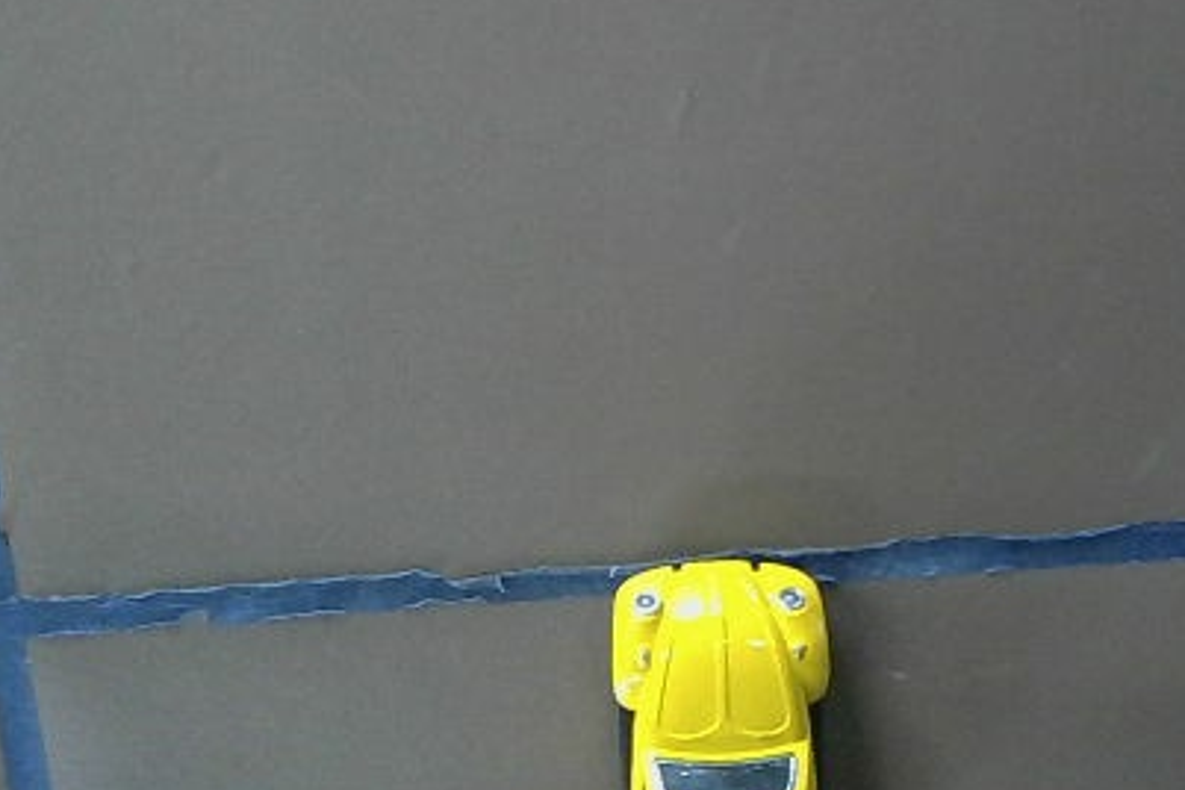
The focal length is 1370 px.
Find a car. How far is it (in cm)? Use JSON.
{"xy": [720, 638], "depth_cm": 29.0}
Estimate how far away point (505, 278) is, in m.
0.30
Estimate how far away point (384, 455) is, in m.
0.31
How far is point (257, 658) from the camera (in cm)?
31.5
